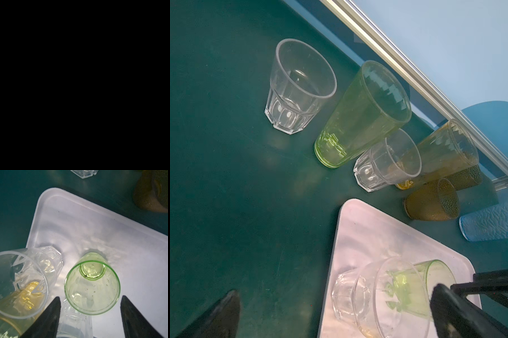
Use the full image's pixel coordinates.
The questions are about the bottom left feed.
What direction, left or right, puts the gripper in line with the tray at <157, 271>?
Right
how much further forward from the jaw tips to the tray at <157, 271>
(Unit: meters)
0.095 meters
